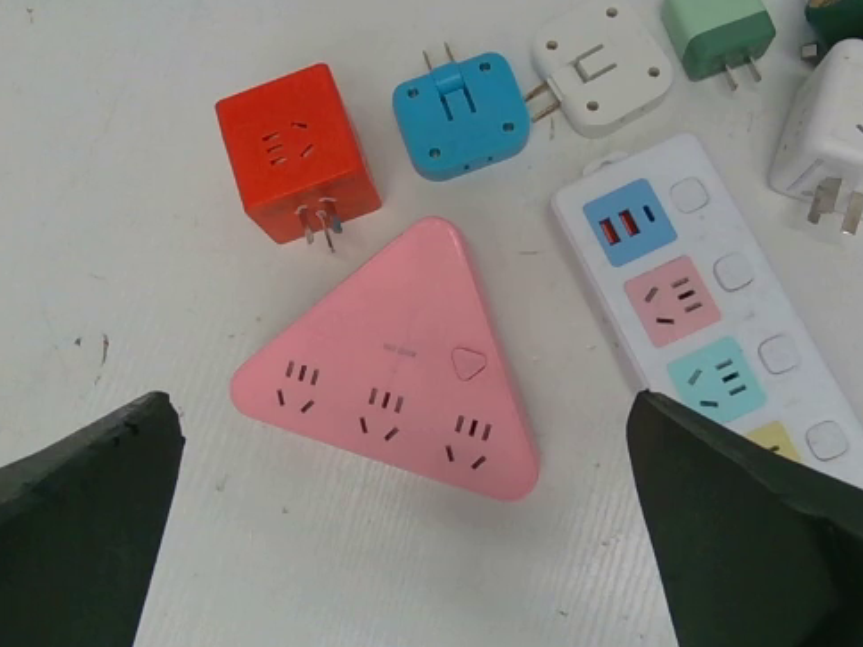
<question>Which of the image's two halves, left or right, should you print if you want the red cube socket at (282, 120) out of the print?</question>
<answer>right</answer>
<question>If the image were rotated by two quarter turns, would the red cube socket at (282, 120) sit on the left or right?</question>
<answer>right</answer>
